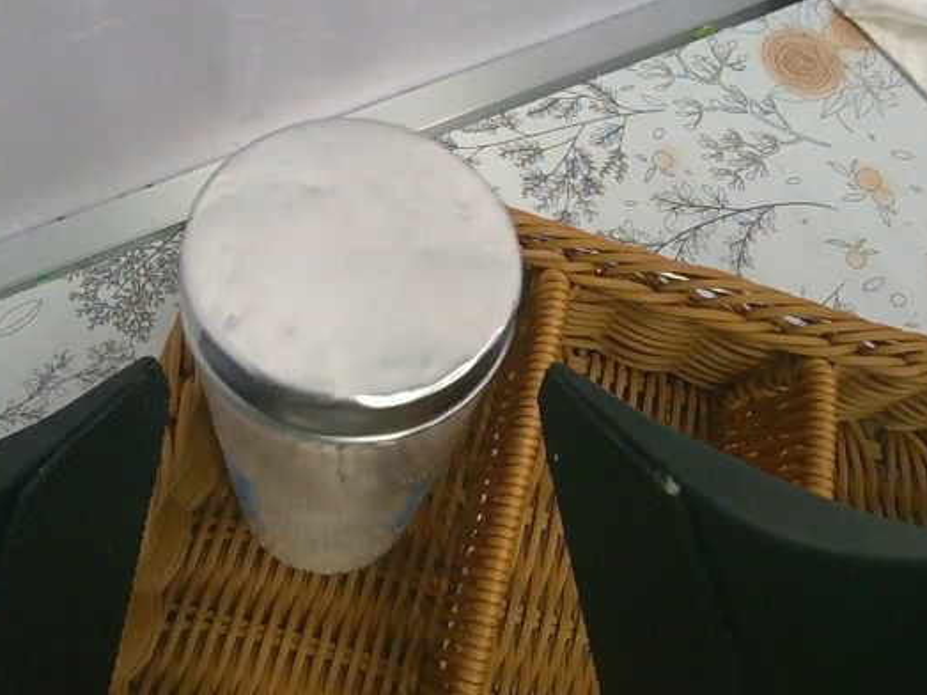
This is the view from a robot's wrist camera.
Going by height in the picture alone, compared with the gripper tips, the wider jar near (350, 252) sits higher.
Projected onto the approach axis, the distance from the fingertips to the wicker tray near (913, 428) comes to 0.052 metres.
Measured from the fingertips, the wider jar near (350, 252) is 0.034 metres away.
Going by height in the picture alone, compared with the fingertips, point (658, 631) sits lower.
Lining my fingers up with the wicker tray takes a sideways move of 0.199 metres right.
